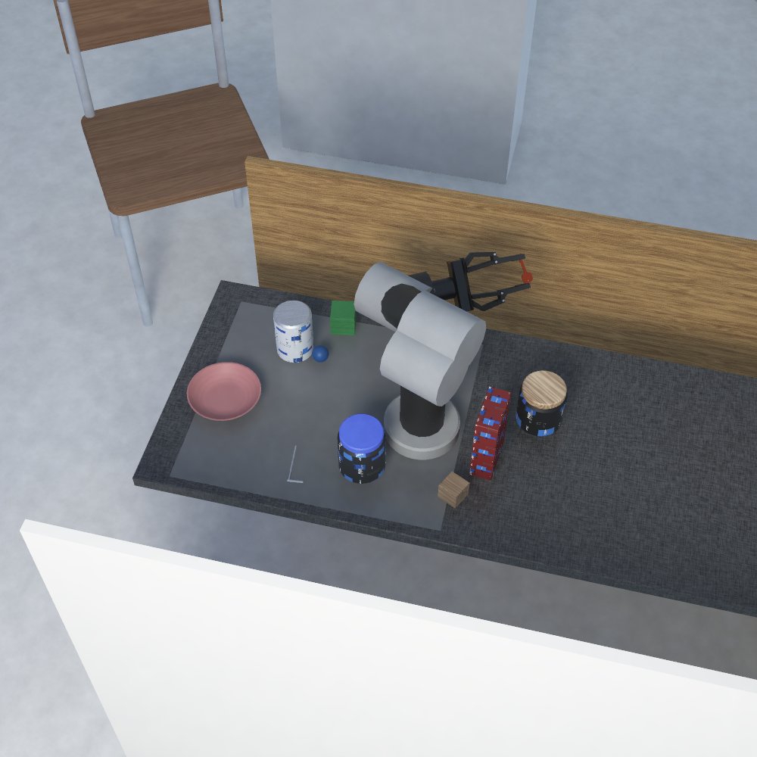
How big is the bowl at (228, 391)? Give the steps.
Actual size: about 14.1 cm
Endpoints: (187, 391), (260, 391)
Size in the image = 260 - 187 = 73 px
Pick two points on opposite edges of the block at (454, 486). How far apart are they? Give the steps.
Actual size: about 5.2 cm
Endpoints: (445, 501), (461, 478)
Size in the image = sqrt((461 - 445)^2 + (501 - 478)^2) = 28 px
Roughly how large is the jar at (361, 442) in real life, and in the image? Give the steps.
Actual size: about 12.8 cm
Endpoints: (361, 414), (361, 483)
Size in the image = 483 - 414 = 69 px
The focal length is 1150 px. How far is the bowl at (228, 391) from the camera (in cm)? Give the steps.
Depth = focal length * actual size / size in the image = 1150 * 14.1 / 73 = 222.1 cm
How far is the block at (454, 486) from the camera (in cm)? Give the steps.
Depth = focal length * actual size / size in the image = 1150 * 5.2 / 28 = 213.6 cm
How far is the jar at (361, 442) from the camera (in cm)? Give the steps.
Depth = focal length * actual size / size in the image = 1150 * 12.8 / 69 = 213.3 cm
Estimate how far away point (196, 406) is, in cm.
218.0
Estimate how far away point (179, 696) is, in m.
2.072
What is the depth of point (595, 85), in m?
3.962
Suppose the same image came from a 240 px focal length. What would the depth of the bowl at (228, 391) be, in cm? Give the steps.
Depth = focal length * actual size / size in the image = 240 * 14.1 / 73 = 46.4 cm
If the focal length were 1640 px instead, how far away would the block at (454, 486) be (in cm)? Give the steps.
Depth = focal length * actual size / size in the image = 1640 * 5.2 / 28 = 304.6 cm
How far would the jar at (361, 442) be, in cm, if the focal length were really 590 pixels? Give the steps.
Depth = focal length * actual size / size in the image = 590 * 12.8 / 69 = 109.4 cm
